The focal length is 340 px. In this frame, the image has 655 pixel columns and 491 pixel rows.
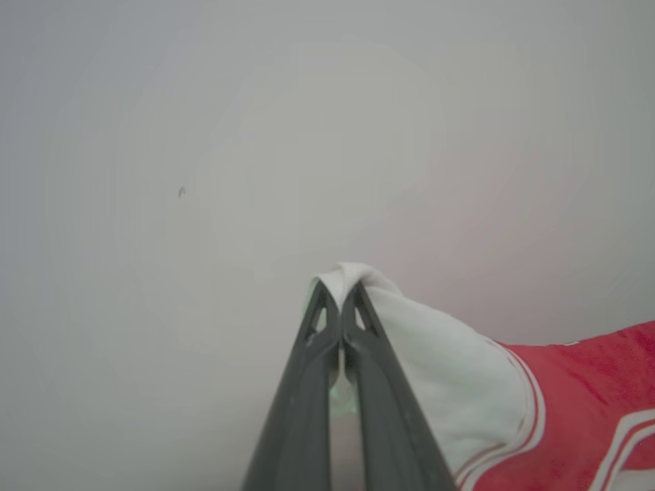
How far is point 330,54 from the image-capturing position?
0.316 m

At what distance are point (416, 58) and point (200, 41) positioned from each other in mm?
207

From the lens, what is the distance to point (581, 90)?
0.341 metres

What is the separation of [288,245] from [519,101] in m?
0.291

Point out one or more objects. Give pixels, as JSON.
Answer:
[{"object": "plain pale wall", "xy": [179, 136]}, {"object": "garment", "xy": [649, 382]}]

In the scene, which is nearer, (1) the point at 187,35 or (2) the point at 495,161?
(1) the point at 187,35

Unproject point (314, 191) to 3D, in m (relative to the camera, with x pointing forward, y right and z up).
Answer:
(0.341, -0.014, 0.054)

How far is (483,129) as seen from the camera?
351 millimetres

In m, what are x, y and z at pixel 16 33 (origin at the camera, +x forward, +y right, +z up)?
(0.265, -0.258, 0.176)

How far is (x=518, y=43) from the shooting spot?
33.2cm

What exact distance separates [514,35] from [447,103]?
0.326 ft

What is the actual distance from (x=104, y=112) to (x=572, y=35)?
46.7cm

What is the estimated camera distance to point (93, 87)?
0.935 ft

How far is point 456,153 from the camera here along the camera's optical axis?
356 millimetres

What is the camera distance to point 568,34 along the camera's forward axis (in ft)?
1.078

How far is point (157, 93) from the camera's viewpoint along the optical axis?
29.6 cm
